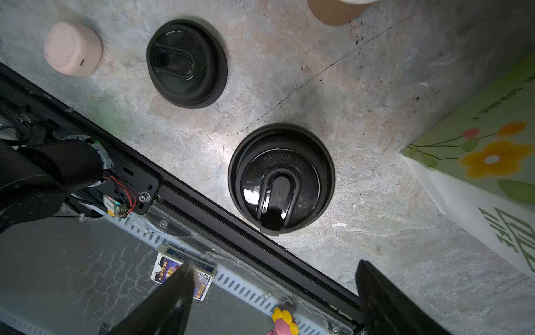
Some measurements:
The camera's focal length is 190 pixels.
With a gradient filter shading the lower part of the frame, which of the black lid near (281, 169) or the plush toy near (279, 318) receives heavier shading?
the plush toy
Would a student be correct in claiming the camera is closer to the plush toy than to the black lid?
no
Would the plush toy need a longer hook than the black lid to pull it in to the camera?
yes
